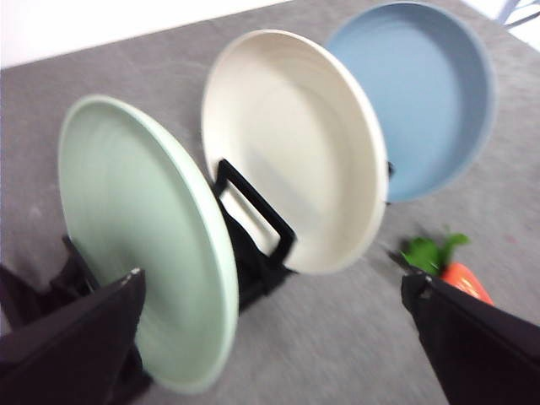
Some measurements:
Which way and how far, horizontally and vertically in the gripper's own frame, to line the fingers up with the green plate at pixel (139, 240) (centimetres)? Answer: Move 9.7 centimetres left and 4.8 centimetres down.
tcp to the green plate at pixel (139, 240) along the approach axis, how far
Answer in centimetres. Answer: About 13.0 centimetres.
